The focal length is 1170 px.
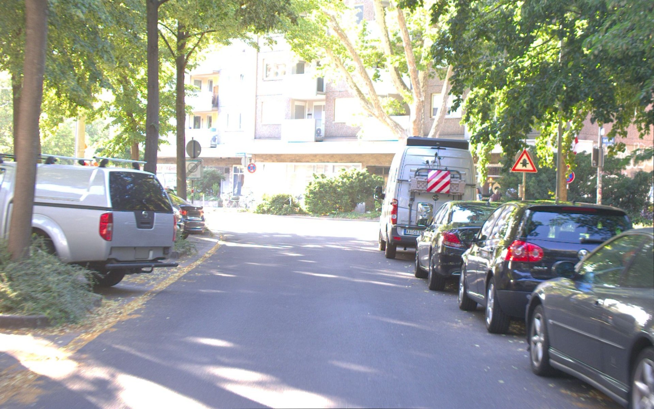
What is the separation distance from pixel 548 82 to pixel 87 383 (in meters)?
13.5

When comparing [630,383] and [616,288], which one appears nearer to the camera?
[630,383]

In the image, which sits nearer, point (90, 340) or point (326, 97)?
point (90, 340)

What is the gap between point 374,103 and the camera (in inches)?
2224

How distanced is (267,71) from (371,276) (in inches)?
2199

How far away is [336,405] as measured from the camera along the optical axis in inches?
321

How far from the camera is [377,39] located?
67266 millimetres

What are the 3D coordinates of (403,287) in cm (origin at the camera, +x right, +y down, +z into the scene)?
(125, 136, 1844)

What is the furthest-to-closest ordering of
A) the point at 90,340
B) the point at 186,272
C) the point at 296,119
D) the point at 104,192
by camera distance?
the point at 296,119 > the point at 186,272 > the point at 104,192 > the point at 90,340

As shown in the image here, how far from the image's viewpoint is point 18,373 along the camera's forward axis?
9413 millimetres

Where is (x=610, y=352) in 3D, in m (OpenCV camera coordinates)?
(1.92, 1.02, 7.85)

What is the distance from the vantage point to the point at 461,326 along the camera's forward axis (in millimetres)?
13284

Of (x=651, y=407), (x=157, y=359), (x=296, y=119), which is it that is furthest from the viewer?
(x=296, y=119)

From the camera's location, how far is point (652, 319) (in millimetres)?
7286

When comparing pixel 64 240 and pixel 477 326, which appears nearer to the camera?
pixel 477 326

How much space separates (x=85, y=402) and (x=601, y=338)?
3690 millimetres

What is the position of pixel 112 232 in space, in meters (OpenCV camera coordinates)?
(-2.85, 0.42, 15.67)

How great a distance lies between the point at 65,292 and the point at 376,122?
180 ft

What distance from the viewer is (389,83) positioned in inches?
2621

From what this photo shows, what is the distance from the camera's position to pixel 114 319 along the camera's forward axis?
523 inches

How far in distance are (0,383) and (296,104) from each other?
65.2 m

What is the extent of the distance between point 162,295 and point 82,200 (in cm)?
176

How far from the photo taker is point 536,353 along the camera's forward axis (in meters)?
10.1
